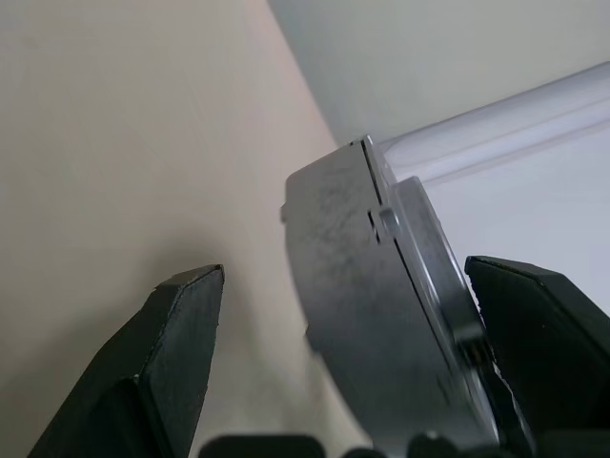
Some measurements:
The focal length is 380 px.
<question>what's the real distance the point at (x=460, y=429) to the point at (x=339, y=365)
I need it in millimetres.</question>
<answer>32</answer>
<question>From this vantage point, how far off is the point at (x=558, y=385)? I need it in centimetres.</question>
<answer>7.0</answer>
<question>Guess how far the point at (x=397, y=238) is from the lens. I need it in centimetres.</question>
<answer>9.2</answer>
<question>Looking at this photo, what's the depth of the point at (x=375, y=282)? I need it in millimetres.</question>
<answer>93</answer>
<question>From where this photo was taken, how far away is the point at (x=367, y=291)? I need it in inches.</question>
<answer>3.7</answer>
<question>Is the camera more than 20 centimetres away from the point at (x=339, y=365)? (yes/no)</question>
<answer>no</answer>
